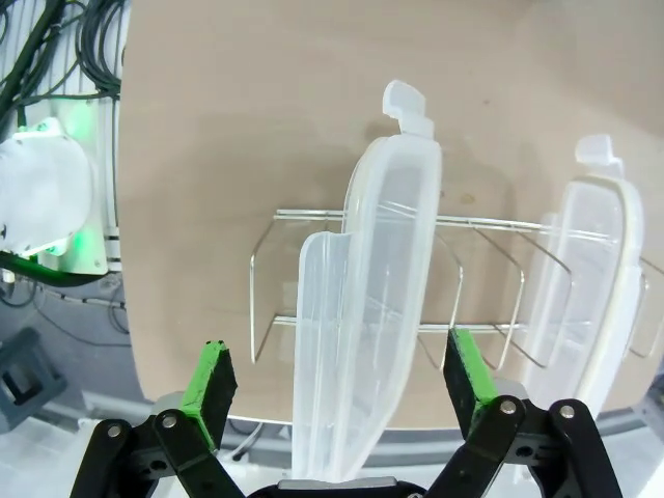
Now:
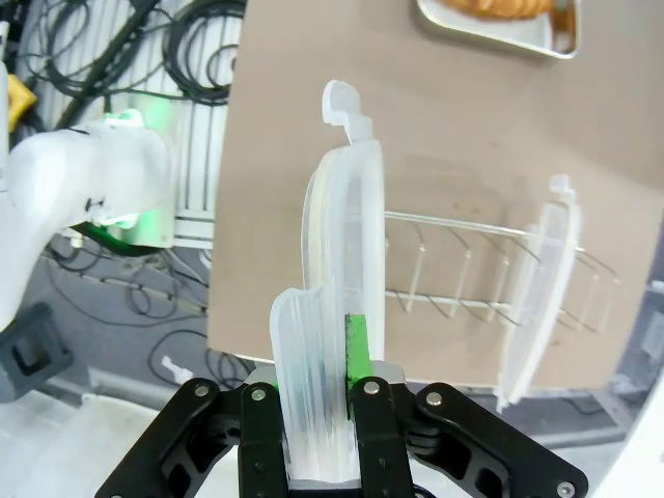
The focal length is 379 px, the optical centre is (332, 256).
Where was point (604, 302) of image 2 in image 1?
[642, 305]
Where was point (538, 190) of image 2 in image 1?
[555, 163]
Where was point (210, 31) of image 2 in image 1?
[125, 15]
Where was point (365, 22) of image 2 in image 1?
out of view
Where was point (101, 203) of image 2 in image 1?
[3, 233]
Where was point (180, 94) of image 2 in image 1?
[97, 93]
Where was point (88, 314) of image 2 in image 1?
[75, 337]
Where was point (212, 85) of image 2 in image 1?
hidden
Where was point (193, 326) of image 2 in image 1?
hidden
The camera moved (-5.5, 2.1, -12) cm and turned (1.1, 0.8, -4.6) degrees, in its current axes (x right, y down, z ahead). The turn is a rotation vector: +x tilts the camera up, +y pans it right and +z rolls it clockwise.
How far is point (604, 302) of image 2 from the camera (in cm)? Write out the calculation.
Match in image 1: (642, 305)
Lens distortion: too large to triangulate
Depth ≈ 42.6 cm
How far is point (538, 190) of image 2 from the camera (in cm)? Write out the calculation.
Match in image 1: (555, 163)
Lens distortion: too large to triangulate
Depth ≈ 39.1 cm
